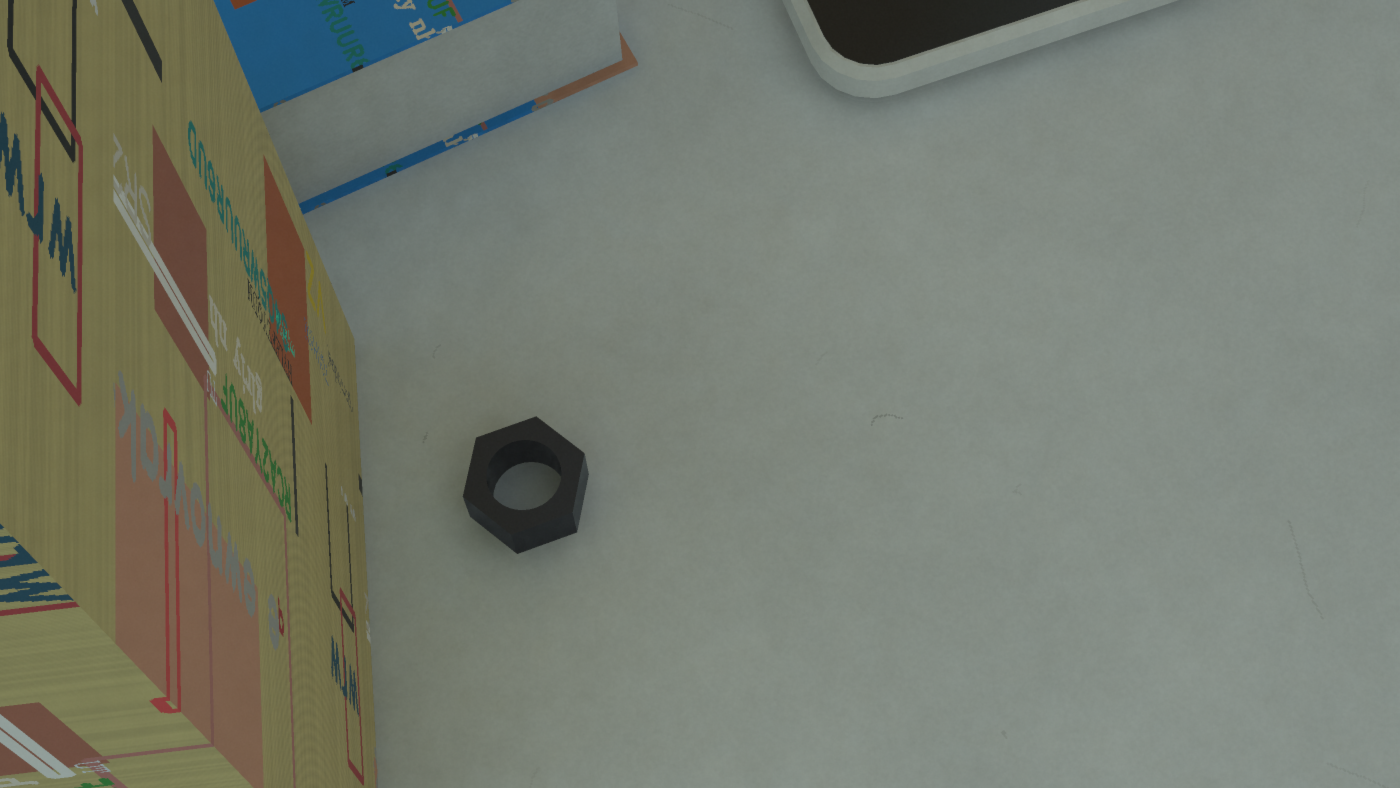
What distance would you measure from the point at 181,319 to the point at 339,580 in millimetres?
82

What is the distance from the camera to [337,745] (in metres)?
0.26

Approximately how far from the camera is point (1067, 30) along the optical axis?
0.33 metres

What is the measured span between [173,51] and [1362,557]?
18.2cm

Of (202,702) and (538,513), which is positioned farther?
(538,513)

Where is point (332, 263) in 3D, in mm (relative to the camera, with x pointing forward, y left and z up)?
(323, 57, 20)

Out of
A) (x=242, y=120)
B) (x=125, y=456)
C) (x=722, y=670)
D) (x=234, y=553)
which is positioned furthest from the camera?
(x=722, y=670)

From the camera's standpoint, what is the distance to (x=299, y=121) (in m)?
0.31

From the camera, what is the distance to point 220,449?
8.32 inches

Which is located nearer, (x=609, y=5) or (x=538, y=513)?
(x=538, y=513)

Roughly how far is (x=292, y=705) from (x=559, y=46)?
0.13 metres

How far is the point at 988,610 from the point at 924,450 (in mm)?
26

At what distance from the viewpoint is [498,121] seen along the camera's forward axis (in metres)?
0.33

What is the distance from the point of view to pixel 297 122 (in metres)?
0.31

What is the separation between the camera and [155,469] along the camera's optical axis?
0.601 ft

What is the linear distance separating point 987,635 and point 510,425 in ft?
0.24

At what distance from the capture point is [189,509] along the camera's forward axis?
194mm

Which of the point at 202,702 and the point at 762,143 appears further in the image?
the point at 762,143

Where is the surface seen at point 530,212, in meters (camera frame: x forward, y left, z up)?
(0.326, 0.027, 0.028)

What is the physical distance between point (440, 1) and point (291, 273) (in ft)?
0.19

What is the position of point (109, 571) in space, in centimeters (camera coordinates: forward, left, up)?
(16.4, 4.7, -1.4)

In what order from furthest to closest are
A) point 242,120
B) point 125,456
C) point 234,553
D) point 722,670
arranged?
point 722,670 > point 242,120 > point 234,553 > point 125,456

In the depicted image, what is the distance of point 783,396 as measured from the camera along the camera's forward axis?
312 millimetres
